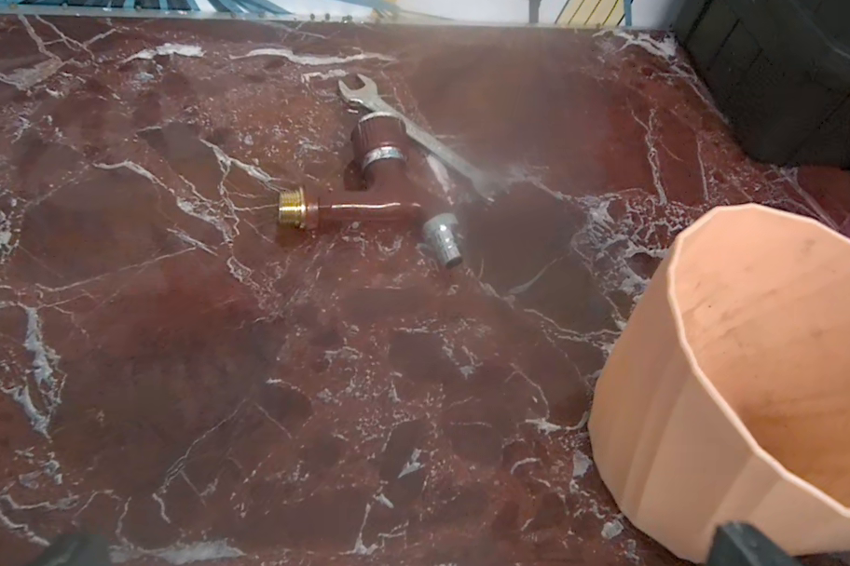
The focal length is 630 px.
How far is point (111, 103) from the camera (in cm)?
42.4
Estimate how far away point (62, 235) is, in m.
0.357
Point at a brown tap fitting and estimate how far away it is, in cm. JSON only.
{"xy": [390, 201], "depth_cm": 39.5}
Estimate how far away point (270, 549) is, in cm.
28.3
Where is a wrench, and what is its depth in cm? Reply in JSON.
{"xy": [472, 173], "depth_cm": 45.2}
